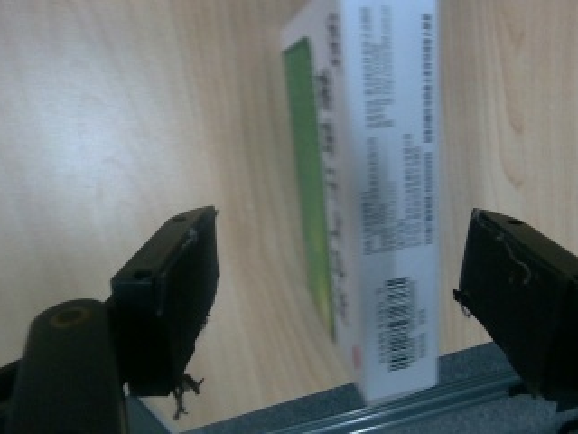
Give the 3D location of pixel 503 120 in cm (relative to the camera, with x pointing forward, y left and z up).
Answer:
(22.2, -12.4, 5.6)

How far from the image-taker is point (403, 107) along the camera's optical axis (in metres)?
0.11

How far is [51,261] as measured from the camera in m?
0.20

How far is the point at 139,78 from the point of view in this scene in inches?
7.20

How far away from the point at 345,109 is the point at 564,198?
209 millimetres

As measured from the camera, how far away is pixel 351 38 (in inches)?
4.18

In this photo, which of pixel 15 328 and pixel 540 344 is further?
pixel 15 328

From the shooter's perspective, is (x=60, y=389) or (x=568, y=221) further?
(x=568, y=221)

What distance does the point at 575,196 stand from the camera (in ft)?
0.81

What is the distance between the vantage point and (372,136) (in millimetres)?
115

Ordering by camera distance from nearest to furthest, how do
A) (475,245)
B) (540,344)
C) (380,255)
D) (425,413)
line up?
(540,344), (475,245), (380,255), (425,413)

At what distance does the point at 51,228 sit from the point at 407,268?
16.9 centimetres

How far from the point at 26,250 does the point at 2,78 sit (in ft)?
0.26

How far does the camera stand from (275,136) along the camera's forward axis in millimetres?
202

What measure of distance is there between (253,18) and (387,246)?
12.7 cm

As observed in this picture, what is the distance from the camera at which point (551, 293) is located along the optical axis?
6.9 centimetres

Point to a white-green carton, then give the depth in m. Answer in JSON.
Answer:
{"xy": [369, 179], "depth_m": 0.119}

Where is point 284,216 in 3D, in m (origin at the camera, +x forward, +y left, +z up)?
(0.215, 0.002, 0.001)
